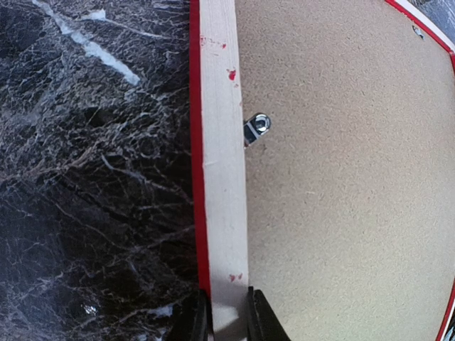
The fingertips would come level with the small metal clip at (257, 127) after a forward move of 4 centimeters.
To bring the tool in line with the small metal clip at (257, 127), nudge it right.
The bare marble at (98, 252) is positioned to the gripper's left.
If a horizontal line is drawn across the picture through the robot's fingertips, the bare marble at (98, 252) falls above it.
